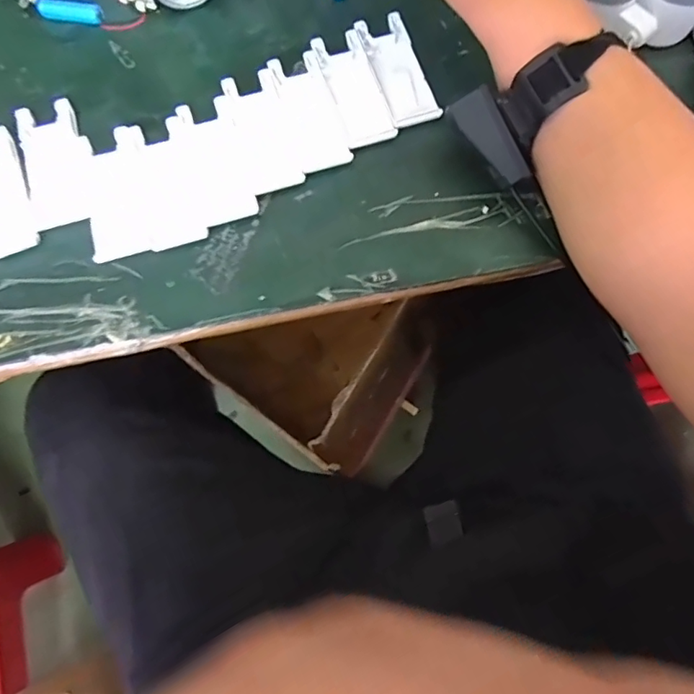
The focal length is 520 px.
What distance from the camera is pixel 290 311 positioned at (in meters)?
0.364

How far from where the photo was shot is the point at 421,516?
0.388m

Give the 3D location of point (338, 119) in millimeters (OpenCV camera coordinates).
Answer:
(-6, -177, 394)

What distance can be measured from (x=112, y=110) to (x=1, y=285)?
15.3 cm

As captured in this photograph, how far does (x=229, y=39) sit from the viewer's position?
0.428 metres

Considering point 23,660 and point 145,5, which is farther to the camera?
point 23,660

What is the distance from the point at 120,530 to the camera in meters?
0.486

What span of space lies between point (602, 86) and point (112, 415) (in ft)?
1.600

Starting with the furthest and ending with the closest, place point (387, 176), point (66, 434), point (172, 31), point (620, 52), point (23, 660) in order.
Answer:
point (23, 660) > point (66, 434) > point (172, 31) > point (387, 176) > point (620, 52)

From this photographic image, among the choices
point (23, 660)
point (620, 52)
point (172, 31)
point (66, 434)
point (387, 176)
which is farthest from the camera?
point (23, 660)

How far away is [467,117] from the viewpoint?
339mm

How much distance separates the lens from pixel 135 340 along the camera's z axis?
0.365m

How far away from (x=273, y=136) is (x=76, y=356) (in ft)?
0.696

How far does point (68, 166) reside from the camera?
1.272 feet

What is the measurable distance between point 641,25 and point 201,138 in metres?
0.350

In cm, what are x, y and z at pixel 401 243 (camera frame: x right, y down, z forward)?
(4.0, -7.5, 37.1)

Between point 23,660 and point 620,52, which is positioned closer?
point 620,52

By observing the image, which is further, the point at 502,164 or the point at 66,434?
the point at 66,434

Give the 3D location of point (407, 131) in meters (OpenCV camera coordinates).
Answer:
(0.047, -0.165, 0.385)

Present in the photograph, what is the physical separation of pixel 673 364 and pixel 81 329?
1.281 feet

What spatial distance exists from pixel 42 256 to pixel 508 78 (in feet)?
1.131

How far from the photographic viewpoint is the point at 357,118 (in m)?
0.394

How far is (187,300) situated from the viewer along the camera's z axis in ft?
1.207
